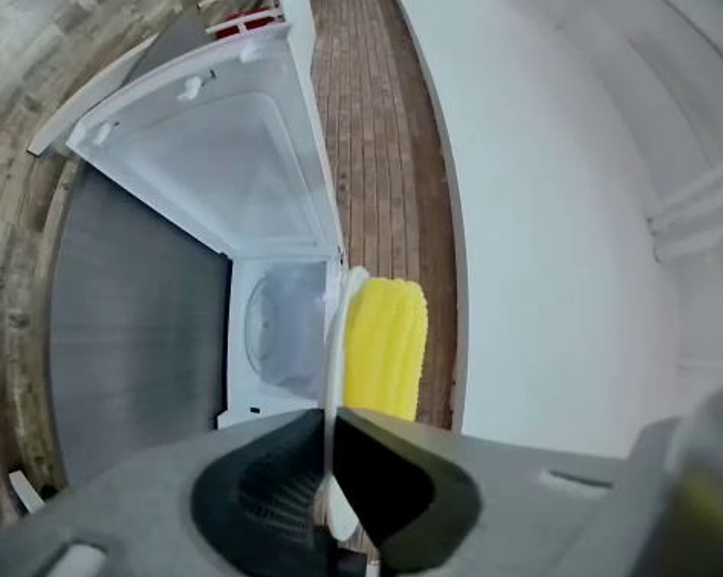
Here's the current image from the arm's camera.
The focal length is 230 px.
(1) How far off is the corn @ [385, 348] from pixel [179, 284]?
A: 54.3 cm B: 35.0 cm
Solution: B
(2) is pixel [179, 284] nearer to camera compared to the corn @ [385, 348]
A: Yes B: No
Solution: B
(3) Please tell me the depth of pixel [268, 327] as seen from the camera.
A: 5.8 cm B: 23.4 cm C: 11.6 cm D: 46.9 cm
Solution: D
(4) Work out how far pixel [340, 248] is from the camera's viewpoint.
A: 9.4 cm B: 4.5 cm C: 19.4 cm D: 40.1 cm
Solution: D
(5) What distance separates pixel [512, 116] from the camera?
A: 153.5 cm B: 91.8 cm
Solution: B
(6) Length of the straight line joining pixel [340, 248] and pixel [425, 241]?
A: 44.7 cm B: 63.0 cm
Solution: B
